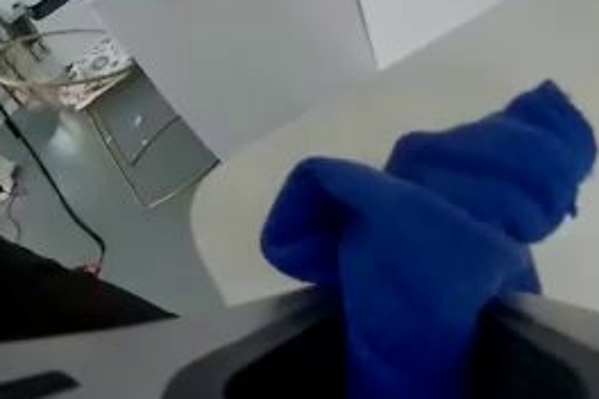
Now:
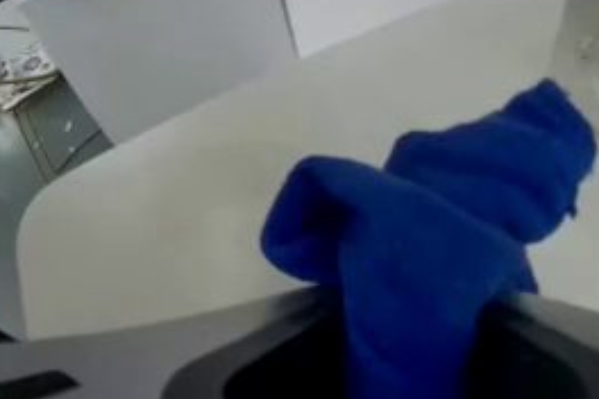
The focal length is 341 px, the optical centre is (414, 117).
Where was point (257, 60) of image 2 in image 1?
[328, 41]
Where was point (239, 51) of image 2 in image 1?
[310, 33]
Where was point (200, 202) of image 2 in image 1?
hidden
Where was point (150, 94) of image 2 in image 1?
[227, 82]
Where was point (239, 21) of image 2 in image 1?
[309, 4]
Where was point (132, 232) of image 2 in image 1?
hidden
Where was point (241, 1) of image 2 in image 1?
out of view
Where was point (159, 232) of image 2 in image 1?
hidden
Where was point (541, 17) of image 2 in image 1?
out of view
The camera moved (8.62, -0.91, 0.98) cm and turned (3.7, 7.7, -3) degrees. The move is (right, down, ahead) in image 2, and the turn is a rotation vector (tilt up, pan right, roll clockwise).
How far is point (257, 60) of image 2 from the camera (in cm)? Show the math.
Same point in image 1: (328, 41)
Lens distortion: too large to triangulate
Depth by eye ≈ 95.6 cm
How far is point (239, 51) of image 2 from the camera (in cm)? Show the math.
Same point in image 1: (310, 33)
Lens distortion: too large to triangulate
Depth by eye ≈ 89.9 cm
